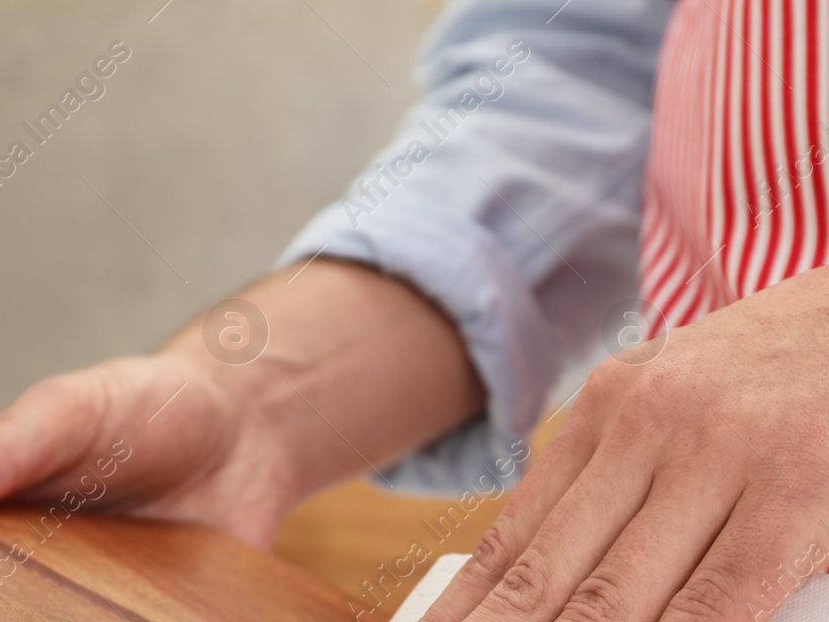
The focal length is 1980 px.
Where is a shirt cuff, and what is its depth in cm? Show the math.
Position in the image: (479, 321)
Edges: (393, 199), (520, 473)
Apparent span = √((520 - 393)² + (473 - 199)²) = 302 px
Physical span ≈ 10.2 cm
Depth = focal length × physical span / apparent span = 1980 × 10.2 / 302 = 66.9 cm
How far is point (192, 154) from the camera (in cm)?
103.9
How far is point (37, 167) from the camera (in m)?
1.015
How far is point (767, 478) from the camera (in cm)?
43.8
